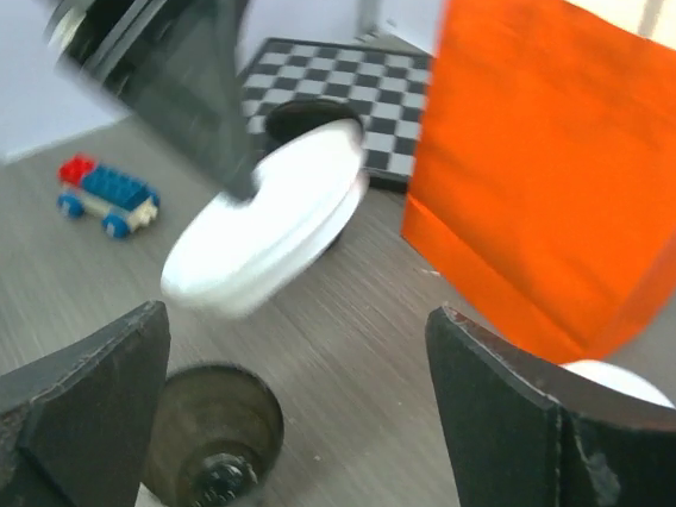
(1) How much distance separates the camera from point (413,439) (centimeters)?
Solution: 39.1 cm.
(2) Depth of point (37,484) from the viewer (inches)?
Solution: 3.0 in.
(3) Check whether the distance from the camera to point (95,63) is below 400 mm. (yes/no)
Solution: Yes.
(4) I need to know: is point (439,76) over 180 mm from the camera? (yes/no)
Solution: Yes.
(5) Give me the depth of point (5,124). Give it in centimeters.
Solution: 63.7 cm.
